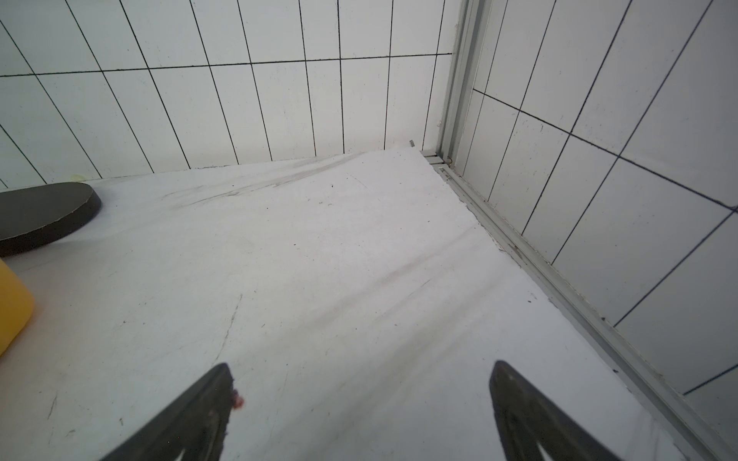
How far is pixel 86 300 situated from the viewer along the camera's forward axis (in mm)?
231

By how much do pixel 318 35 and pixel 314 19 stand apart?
0.018 m

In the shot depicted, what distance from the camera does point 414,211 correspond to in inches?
13.03

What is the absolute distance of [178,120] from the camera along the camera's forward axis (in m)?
0.390

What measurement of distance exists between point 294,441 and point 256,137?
1.302 ft

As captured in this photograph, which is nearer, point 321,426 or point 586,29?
point 321,426

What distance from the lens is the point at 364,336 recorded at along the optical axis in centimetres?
20.5

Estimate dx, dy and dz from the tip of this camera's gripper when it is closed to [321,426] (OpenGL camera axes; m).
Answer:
(-0.024, -0.063, -0.066)

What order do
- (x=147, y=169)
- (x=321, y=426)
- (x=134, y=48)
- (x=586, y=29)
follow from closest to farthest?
1. (x=321, y=426)
2. (x=586, y=29)
3. (x=134, y=48)
4. (x=147, y=169)

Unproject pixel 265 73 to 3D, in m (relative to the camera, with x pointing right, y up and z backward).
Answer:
(-0.137, 0.216, -0.382)

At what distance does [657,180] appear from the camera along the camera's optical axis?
0.658 ft

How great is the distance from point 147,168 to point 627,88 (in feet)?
1.965

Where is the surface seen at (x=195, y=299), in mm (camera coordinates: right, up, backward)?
(-146, -58, -232)

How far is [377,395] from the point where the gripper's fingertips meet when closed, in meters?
0.096

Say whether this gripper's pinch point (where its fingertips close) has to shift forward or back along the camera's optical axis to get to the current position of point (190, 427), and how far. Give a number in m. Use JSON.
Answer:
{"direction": "back", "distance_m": 0.022}

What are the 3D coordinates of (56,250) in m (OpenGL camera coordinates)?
(-0.325, -0.020, -0.278)

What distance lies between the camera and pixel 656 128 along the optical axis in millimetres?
197

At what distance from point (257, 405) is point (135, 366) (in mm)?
99

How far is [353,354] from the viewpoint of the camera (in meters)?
0.195

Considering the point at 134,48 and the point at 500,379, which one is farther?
the point at 134,48

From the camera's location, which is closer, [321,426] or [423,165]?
[321,426]

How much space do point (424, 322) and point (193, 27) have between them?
1.434ft

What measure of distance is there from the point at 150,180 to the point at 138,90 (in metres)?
0.117

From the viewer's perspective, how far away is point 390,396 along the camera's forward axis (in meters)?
0.174

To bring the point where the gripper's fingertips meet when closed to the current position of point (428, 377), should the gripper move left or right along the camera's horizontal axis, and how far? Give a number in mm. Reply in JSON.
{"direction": "right", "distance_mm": 49}

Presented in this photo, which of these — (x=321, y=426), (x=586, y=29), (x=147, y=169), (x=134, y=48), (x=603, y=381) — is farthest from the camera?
(x=147, y=169)

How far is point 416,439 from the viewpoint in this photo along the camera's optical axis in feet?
0.513
